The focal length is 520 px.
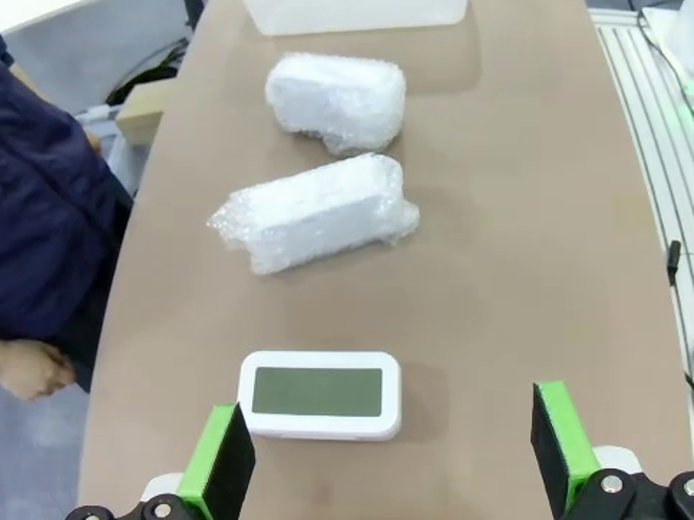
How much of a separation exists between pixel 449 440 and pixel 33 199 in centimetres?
55.1

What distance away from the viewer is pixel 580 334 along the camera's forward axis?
450 millimetres

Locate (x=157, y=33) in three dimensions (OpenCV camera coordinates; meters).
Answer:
(-0.927, -1.080, 2.232)

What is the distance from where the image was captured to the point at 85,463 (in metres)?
0.462

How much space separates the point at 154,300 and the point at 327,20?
1.400ft

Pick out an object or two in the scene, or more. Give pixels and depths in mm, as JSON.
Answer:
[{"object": "bare clock", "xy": [320, 394], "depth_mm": 416}]

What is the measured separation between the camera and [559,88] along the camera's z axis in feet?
1.917

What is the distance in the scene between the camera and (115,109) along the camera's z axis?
70.98 inches

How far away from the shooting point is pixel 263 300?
1.690 ft

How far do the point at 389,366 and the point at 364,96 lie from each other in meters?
0.270

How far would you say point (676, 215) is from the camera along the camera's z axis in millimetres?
628

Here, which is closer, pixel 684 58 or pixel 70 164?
pixel 70 164

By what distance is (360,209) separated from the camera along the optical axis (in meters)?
0.470

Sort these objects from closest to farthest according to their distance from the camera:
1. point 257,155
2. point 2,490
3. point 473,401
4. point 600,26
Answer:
point 473,401, point 257,155, point 600,26, point 2,490

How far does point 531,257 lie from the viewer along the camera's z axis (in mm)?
492

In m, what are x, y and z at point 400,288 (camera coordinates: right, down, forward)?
(0.052, 0.028, 0.498)

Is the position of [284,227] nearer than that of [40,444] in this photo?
Yes

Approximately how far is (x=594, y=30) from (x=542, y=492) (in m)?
0.602
